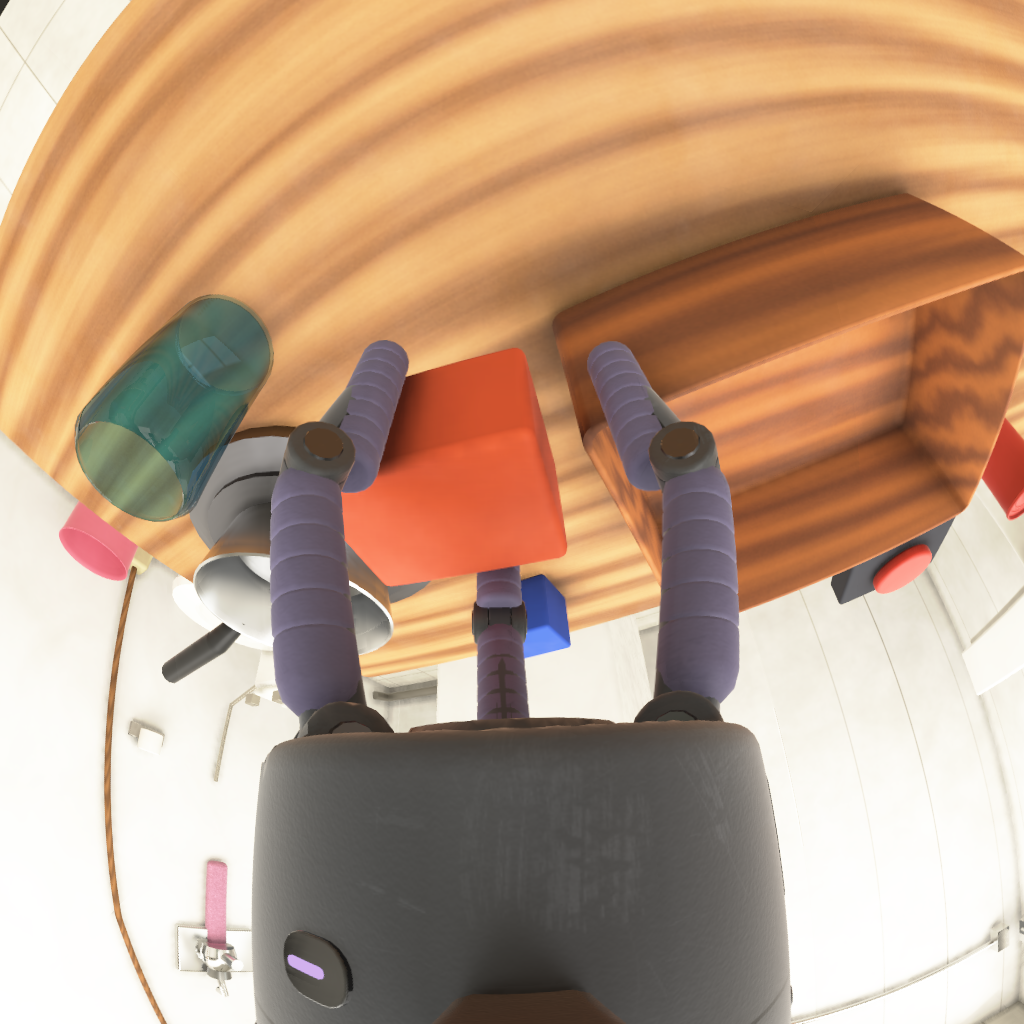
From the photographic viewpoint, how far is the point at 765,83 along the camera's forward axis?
0.327ft

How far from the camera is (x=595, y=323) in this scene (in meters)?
0.168

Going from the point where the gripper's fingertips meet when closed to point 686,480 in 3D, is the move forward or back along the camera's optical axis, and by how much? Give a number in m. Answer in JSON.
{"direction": "back", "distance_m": 0.050}

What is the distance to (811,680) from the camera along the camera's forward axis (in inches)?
61.74

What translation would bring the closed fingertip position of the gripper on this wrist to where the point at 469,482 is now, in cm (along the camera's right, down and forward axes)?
(-0.6, 1.7, -2.6)

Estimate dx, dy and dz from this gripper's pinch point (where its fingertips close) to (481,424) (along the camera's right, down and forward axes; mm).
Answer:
(-3, 5, -30)

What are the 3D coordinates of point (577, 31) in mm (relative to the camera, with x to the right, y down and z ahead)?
(24, -179, 94)

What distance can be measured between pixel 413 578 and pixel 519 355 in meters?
0.073

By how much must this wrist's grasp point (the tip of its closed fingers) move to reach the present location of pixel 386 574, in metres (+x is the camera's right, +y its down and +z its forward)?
(-0.034, 0.043, 0.003)

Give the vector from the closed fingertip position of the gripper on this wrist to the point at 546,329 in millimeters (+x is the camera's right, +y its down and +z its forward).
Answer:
(21, -63, 72)

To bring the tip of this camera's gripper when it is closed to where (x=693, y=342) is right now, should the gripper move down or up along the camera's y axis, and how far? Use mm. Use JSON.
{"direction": "up", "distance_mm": 32}

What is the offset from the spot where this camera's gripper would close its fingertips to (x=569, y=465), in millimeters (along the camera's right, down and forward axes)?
(39, -4, 142)

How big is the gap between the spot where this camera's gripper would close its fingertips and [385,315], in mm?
107

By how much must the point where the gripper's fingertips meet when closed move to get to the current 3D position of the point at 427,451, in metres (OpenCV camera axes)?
(-0.015, 0.011, -0.031)

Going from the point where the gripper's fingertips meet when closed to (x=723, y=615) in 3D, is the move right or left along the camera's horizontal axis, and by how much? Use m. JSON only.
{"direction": "right", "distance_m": 0.037}

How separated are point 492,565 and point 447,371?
0.186 ft

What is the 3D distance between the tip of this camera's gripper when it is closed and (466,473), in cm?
3.3

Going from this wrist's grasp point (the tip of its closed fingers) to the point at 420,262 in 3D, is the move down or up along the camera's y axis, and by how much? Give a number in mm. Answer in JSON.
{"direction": "up", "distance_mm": 85}

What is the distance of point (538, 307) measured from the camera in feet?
0.625

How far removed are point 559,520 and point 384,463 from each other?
0.158 ft
